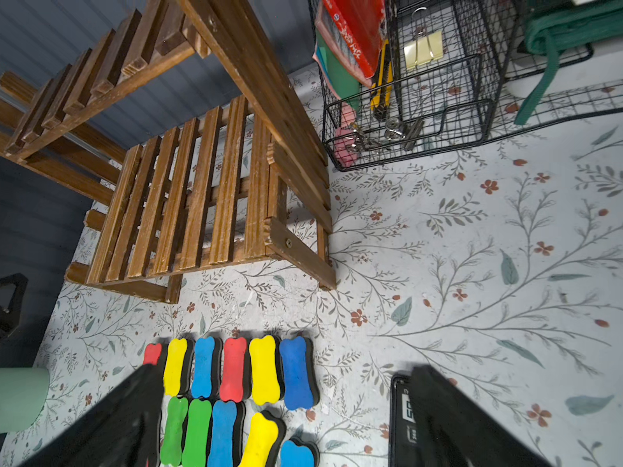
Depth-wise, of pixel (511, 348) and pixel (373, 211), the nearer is pixel (511, 348).
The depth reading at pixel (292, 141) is 287mm.
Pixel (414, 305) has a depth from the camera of 312mm.
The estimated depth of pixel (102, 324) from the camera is 505mm.
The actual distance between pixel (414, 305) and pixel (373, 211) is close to 125mm.
